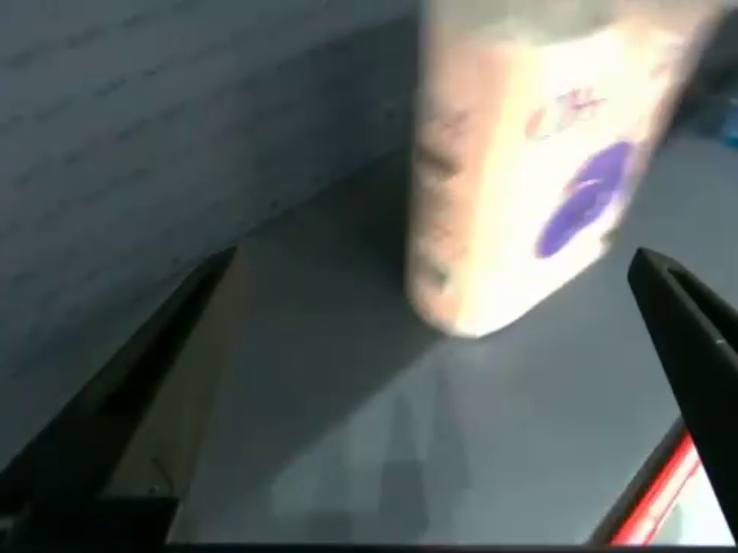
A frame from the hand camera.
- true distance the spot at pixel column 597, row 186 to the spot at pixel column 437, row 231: 9.2 centimeters
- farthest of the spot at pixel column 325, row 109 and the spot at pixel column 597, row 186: the spot at pixel column 325, row 109
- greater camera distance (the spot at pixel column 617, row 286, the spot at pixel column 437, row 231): the spot at pixel column 617, row 286
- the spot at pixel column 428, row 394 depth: 29.9 centimeters
